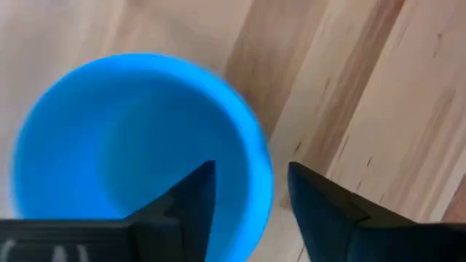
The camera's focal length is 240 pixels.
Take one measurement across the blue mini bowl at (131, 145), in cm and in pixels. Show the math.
Real size ≈ 11.8 cm
Opposite edges: (26, 120), (272, 179)
Size in the image = √((272 - 26)² + (179 - 120)²) = 253 px
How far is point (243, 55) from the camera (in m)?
0.149
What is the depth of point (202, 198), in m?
0.076
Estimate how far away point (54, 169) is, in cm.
12.4
